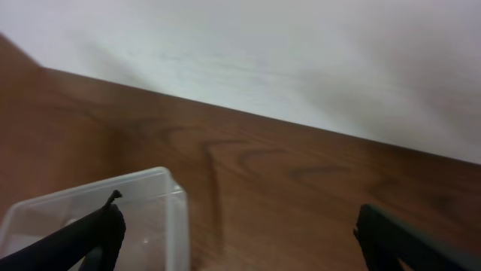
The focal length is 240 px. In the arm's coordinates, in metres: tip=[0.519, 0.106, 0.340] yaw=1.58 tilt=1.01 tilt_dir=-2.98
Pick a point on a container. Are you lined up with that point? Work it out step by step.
Container: at (152, 202)
Spot straight below the gripper: below the image
Error right in the image ≈ -0.264 m
Error up in the image ≈ 0.123 m
Image right, in the arm's axes = (cos(yaw), sin(yaw)) = (cos(1.58), sin(1.58)) = (-0.009, 1.000)
Image up, in the arm's axes = (-sin(yaw), cos(yaw)) = (-1.000, -0.009)
Move = error right × image right + error up × image up = -0.264 × (-0.009, 1.000) + 0.123 × (-1.000, -0.009) = (-0.121, -0.265) m
Target = tip + move = (0.519, 0.106) + (-0.121, -0.265) = (0.398, -0.159) m
Length of the move = √((-0.121)² + (-0.265)²) = 0.291 m
Lined up (within 0.02 m)? 0.291 ≥ 0.02, so no
